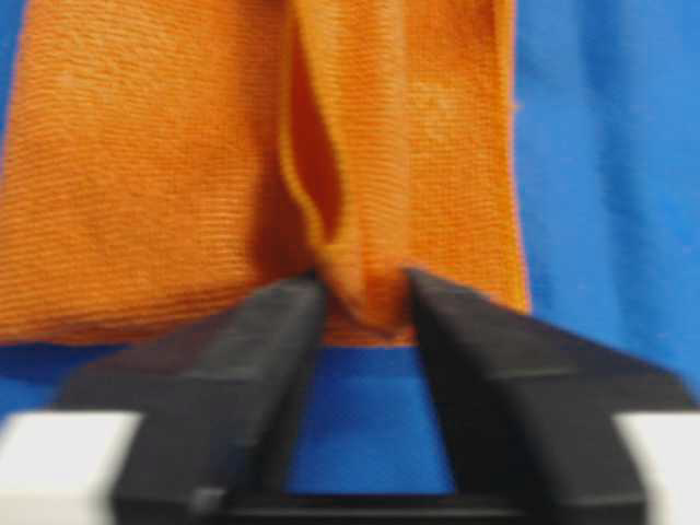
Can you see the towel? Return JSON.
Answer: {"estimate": true}
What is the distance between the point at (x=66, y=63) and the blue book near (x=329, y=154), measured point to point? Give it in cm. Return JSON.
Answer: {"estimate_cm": null}
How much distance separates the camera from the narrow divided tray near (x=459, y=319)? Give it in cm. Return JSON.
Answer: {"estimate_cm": null}
